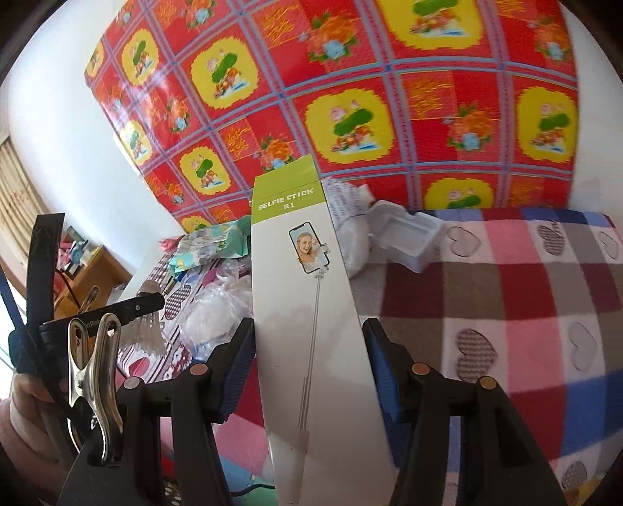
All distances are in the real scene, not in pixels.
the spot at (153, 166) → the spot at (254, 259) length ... 466 millimetres
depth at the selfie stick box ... 111 millimetres
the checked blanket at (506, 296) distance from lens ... 193 millimetres
